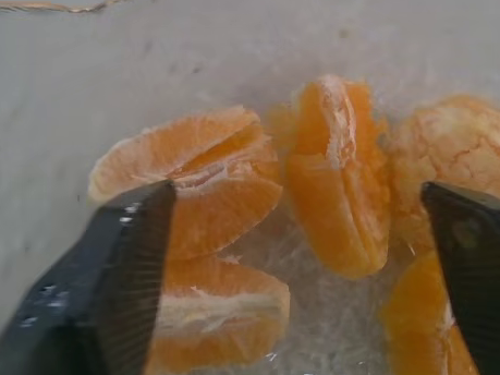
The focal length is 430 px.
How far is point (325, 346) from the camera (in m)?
0.121
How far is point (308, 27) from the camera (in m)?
0.155
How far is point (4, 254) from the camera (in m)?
0.122
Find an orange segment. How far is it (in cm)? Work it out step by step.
Pixel: (218, 155)
Opposite edges: (167, 124), (207, 253)
Span in pixels = √((207 − 167)² + (253 − 124)²) = 135 px
Real span ≈ 3.7 cm
Depth = focal length × real span ÷ span in pixels = 430 × 3.7 ÷ 135 = 11.8 cm
